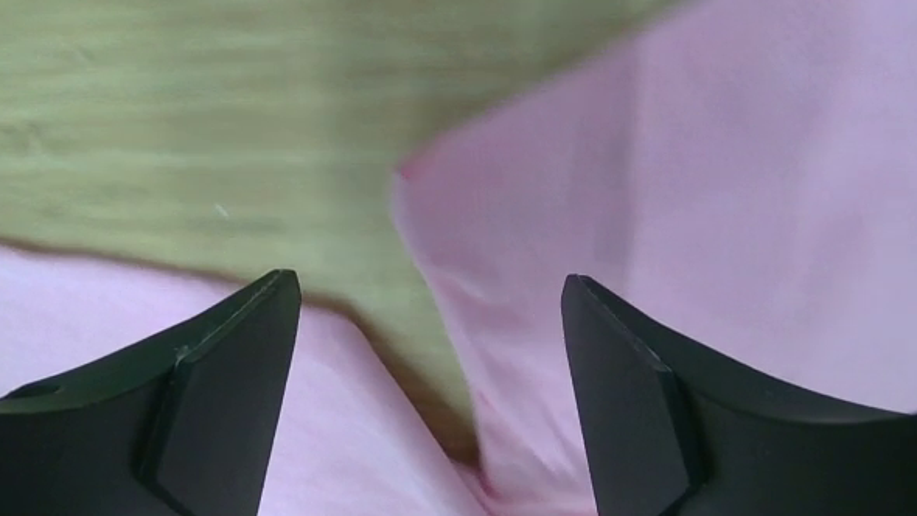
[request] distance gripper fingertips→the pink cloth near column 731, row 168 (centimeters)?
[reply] The pink cloth near column 731, row 168 sits 8.2 centimeters from the gripper's fingertips.
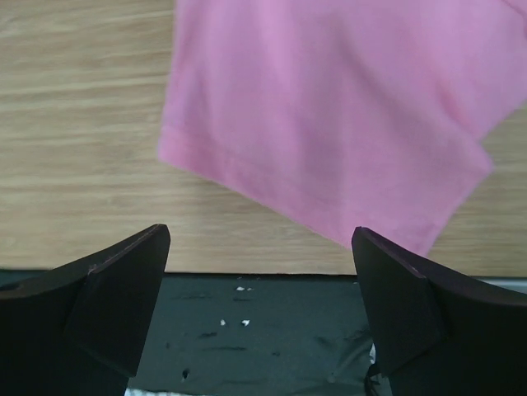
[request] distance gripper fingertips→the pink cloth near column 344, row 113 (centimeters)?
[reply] The pink cloth near column 344, row 113 sits 8.9 centimeters from the gripper's fingertips.
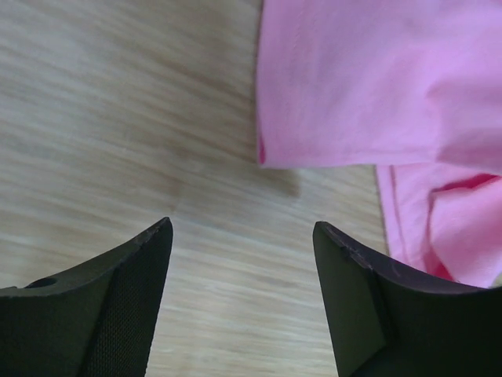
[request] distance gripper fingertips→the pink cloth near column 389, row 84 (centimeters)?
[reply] The pink cloth near column 389, row 84 sits 9.5 centimeters from the gripper's fingertips.
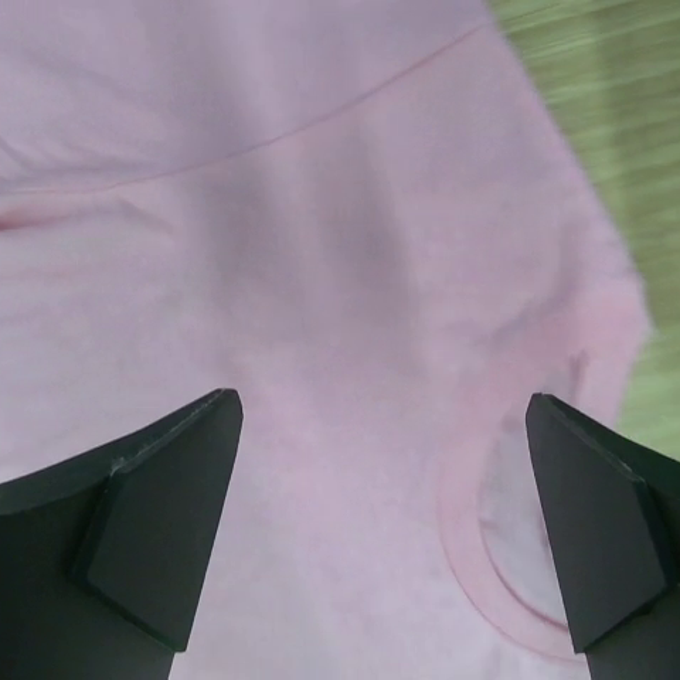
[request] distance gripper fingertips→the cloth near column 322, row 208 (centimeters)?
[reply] The cloth near column 322, row 208 sits 10.4 centimeters from the gripper's fingertips.
